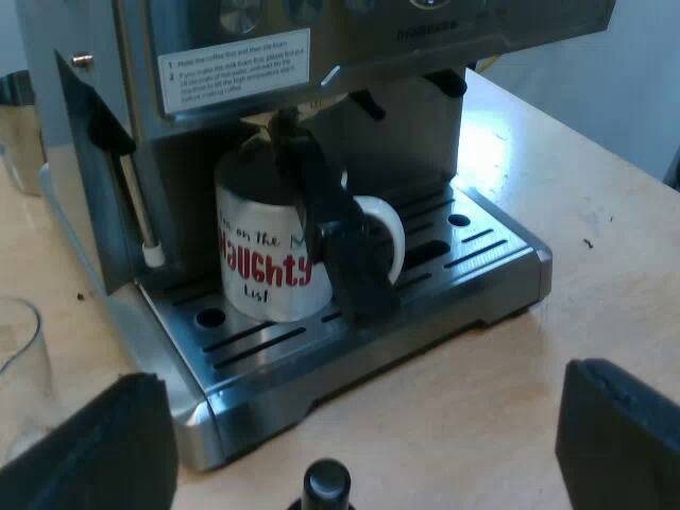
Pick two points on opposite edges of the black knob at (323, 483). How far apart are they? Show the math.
True span ≈ 2.5 cm
Endpoints: (303, 483), (351, 483)
Apparent span = 351 - 303 = 48 px
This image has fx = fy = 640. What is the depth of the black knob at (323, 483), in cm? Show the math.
Distance from the camera = focal length * true span / apparent span = 640 * 2.5 / 48 = 33.3 cm
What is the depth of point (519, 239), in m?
0.514
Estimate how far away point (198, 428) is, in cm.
37.2
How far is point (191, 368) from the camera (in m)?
0.392
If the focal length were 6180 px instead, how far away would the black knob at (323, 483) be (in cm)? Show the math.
Distance from the camera = focal length * true span / apparent span = 6180 * 2.5 / 48 = 321.9 cm
